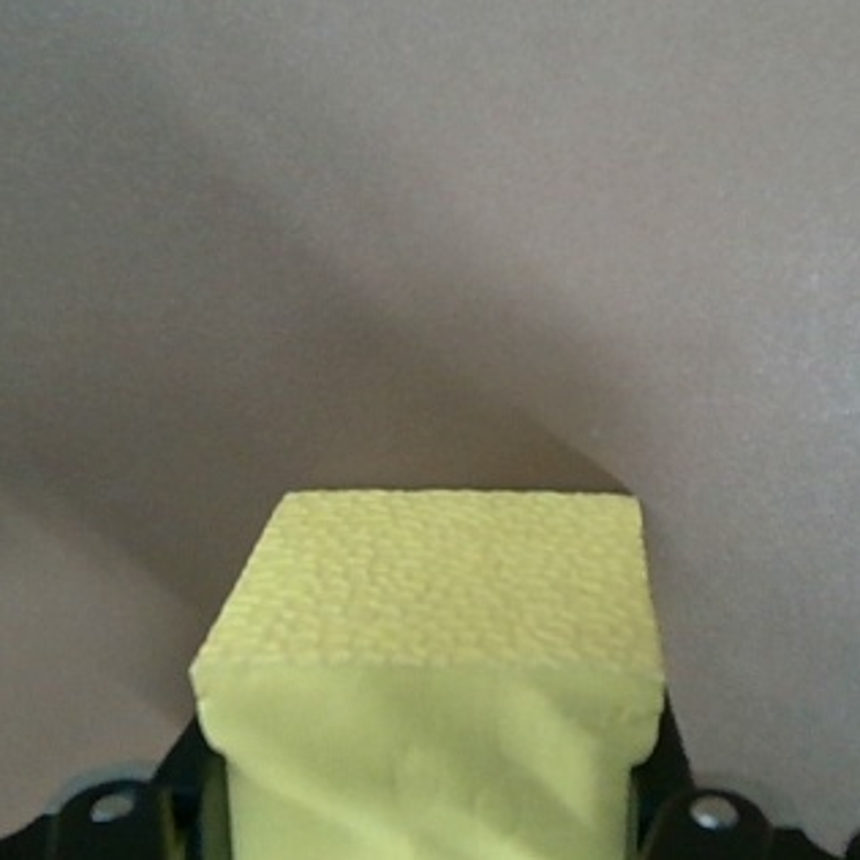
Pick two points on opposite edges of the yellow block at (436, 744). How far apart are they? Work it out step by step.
True size ~ 5.4 cm
Edges: (213, 744), (651, 744)
Size in the image = 651 - 213 = 438 px
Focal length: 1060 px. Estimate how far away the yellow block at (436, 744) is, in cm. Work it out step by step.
Depth = focal length * true size / size in the image = 1060 * 5.4 / 438 = 13.1 cm
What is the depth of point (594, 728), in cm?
12.3
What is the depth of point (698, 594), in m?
0.183
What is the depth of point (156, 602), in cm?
18.8
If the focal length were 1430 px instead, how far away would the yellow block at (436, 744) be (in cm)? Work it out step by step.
Depth = focal length * true size / size in the image = 1430 * 5.4 / 438 = 17.6 cm
